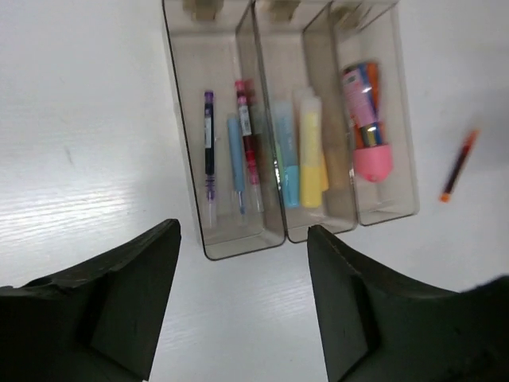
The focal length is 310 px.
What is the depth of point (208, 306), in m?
0.33
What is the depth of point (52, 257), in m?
0.29
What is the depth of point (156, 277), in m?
0.12
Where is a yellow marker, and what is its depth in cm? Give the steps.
Location: (312, 155)
Edge pixels: (311, 96), (312, 207)
Apparent span = √((312 - 311)² + (207 - 96)²) = 111 px
True span ≈ 11.8 cm
Distance from the camera = focal length × true span / apparent span = 310 × 11.8 / 111 = 33.0 cm
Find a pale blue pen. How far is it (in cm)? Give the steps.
Location: (234, 129)
Edge pixels: (233, 114), (243, 215)
Apparent span = √((243 - 233)² + (215 - 114)²) = 101 px
True span ≈ 10.8 cm
Distance from the camera = focal length × true span / apparent span = 310 × 10.8 / 101 = 33.1 cm
